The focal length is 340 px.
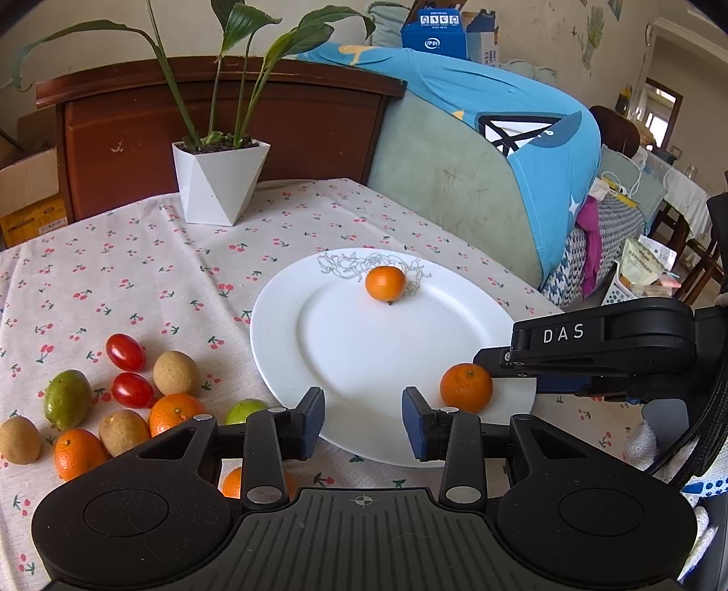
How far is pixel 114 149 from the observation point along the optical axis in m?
0.262

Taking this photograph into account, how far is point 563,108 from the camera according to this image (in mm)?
288

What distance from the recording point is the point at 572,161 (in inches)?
12.07

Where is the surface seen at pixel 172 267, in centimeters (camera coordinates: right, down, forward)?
(-16.2, -3.9, 25.3)

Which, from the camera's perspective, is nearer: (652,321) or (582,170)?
(652,321)

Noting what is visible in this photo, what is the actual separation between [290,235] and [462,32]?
19.60 inches

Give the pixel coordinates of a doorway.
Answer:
(659,108)

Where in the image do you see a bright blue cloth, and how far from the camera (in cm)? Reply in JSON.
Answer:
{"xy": [537, 136], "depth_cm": 32.0}

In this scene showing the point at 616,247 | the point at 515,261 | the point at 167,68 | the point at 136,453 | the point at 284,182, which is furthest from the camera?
the point at 616,247

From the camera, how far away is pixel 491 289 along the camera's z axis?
0.322m

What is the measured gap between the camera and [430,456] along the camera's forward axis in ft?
0.331

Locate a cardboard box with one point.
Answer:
[27,195]

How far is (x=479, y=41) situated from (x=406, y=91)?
0.819 ft

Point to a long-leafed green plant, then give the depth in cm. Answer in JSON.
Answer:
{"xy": [237, 68], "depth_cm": 28.0}

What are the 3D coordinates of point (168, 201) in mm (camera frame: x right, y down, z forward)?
(-236, -135, 342)

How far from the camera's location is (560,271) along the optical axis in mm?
433

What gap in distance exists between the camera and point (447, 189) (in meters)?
0.445

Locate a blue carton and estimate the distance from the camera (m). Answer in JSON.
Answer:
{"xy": [441, 38], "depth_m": 0.460}

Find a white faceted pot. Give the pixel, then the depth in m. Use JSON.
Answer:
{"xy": [218, 181], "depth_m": 0.291}

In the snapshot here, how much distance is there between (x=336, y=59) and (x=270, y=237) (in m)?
0.454

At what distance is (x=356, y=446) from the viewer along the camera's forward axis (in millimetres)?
160

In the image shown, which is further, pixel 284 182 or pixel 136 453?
pixel 284 182

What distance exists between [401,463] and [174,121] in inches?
15.47
